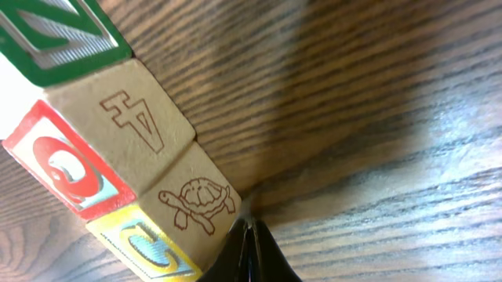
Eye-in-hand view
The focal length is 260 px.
Test: the plain tan block near (119, 110) width greater than 40 mm? (yes/no) no
How distant is the turtle near (202, 199) from the plain tan block near (119, 110) (mm)? Digits only. 35
What's the distance from my viewpoint to the turtle near (202, 199) (mm)? Digits only. 79
